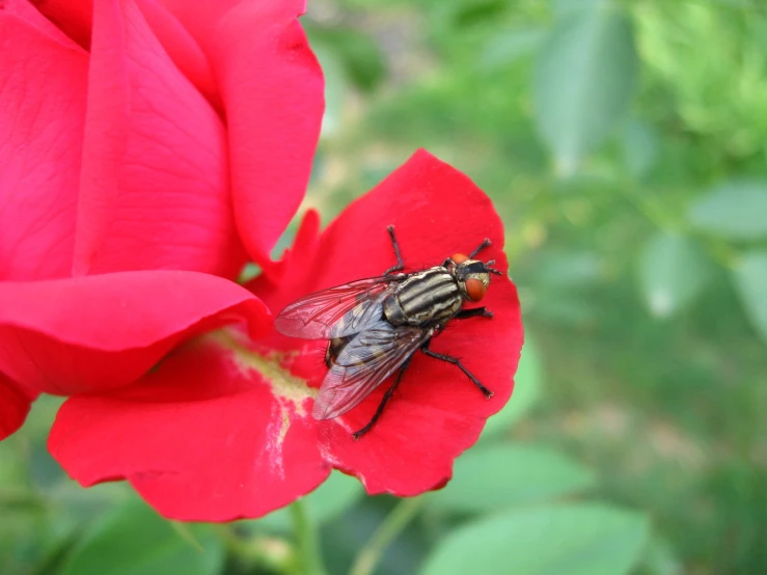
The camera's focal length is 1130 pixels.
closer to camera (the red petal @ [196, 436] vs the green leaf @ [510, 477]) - The red petal.
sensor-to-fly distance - 8 cm.
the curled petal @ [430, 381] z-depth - 7 cm.
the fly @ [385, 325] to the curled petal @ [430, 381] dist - 1 cm.
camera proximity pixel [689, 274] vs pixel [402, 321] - Pixel [402, 321].
